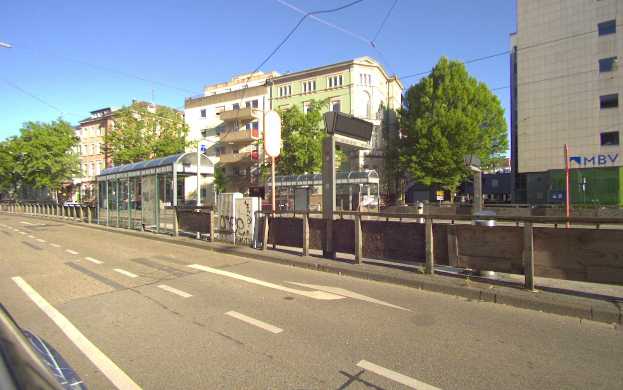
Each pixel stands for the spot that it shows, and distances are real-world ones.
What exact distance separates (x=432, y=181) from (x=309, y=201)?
45.8ft

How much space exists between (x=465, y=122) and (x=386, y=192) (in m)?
14.2

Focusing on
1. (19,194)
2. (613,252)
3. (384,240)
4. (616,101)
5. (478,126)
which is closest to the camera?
(613,252)

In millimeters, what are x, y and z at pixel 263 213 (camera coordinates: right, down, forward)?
(-1109, 481, 8427)

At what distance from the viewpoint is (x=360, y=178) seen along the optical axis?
18781 millimetres

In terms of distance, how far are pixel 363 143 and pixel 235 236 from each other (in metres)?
4.32

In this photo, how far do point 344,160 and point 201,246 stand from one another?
92.1ft

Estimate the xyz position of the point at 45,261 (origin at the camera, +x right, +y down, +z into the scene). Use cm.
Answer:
(-635, 159, 787)

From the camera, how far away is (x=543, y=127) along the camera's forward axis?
106 ft

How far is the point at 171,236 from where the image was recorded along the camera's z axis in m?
11.7

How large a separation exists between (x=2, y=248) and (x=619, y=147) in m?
42.1

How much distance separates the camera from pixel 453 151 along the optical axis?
2866 cm

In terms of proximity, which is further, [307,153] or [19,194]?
[19,194]

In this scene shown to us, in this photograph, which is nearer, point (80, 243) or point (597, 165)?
point (80, 243)

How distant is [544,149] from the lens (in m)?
32.3

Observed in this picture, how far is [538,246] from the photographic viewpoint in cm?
453

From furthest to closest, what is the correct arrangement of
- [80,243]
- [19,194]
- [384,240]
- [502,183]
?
[19,194]
[502,183]
[80,243]
[384,240]

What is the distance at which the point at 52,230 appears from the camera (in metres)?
15.9

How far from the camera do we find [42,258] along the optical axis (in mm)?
8257

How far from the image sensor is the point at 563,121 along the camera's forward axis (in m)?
31.4

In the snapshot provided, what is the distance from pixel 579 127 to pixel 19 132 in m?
77.0

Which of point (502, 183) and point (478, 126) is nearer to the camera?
point (478, 126)

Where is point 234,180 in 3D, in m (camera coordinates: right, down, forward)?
(-9.28, -1.70, 41.40)
